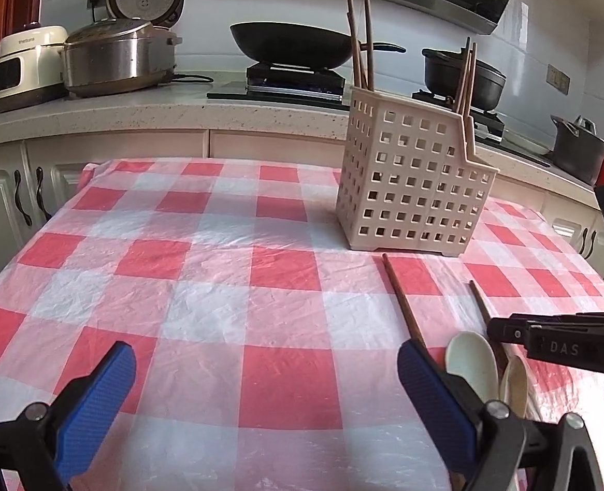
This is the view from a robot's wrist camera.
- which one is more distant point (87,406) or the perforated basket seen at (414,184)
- the perforated basket seen at (414,184)
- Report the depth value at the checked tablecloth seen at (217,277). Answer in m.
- 0.247m
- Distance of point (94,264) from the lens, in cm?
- 23.4cm
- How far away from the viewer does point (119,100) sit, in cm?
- 49.8cm
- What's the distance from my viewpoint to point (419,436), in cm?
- 15.1cm
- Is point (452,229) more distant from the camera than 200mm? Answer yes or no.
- yes
